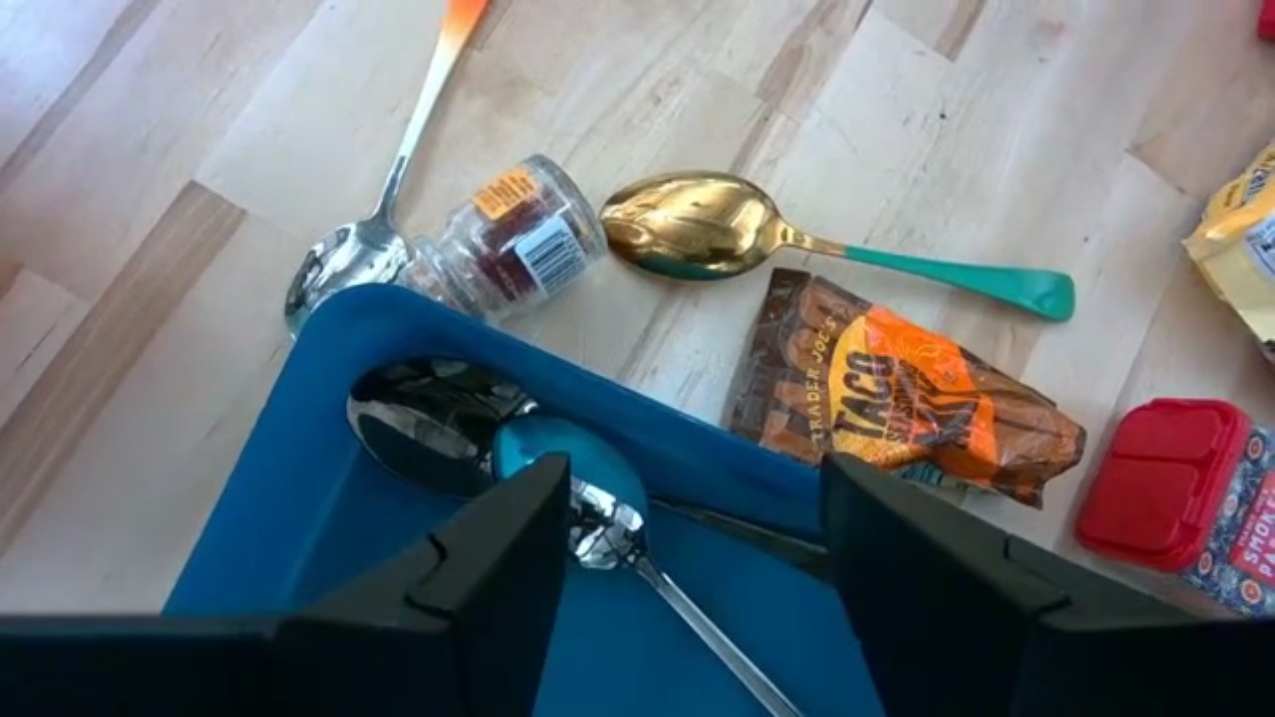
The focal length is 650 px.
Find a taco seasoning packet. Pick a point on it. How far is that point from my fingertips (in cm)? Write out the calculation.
Where the fingertips would meet: pixel (703, 477), depth ≈ 11.0 cm
Taco seasoning packet: pixel (857, 385), depth ≈ 23.6 cm
Ahead = object depth - fingertip depth = 23.6 - 11.0 = 12.6 cm
Right of the fingertips ≈ 6.8 cm
Down from the fingertips ≈ -1.2 cm
Distance = √(ahead² + right² + down²) = √(12.6² + 6.8² + (-1.2)²) = 14.4 cm
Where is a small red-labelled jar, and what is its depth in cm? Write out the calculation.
Pixel: (520, 241)
Edges: (464, 204), (538, 303)
Size in the image = √((538 - 464)² + (303 - 204)²) = 124 px
True size ≈ 3.8 cm
Depth = focal length · true size / size in the image = 650 · 3.8 / 124 = 19.9 cm
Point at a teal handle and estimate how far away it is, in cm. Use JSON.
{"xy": [1038, 289], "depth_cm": 26.0}
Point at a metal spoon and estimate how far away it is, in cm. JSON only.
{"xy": [692, 222], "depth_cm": 23.6}
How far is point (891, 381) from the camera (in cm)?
23.6
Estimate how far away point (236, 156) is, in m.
0.224
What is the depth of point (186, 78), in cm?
22.4
